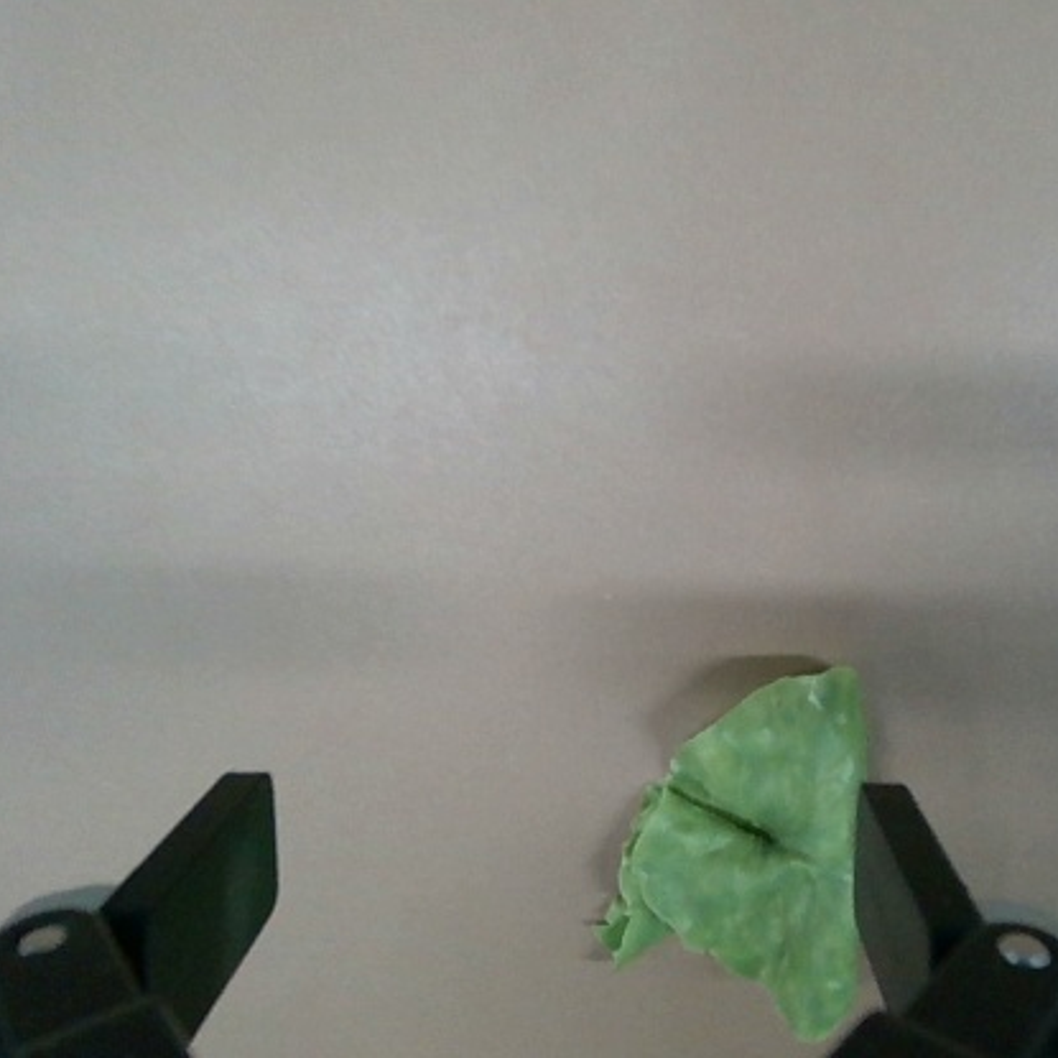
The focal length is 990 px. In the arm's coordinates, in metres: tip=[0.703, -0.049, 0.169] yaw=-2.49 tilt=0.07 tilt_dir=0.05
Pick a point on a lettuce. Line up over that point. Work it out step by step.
Lettuce: pixel (755, 845)
Where the gripper would land: (630, 618)
Offset right in the image ≈ 0.041 m
Offset up in the image ≈ -0.070 m
Image right, in the arm's axes = (cos(yaw), sin(yaw)) = (cos(-2.49), sin(-2.49)) = (-0.795, -0.606)
Image up, in the arm's axes = (-sin(yaw), cos(yaw)) = (0.606, -0.795)
Move = offset right · image right + offset up · image up = 0.041 · (-0.795, -0.606) + (-0.070) · (0.606, -0.795) = (-0.075, 0.031) m
New position = tip + move = (0.703, -0.049) + (-0.075, 0.031) = (0.628, -0.018) m
Distance to move = √((-0.075)² + 0.031²) = 0.081 m
Already lined up (within 0.02 m)? 0.081 ≥ 0.02, so no
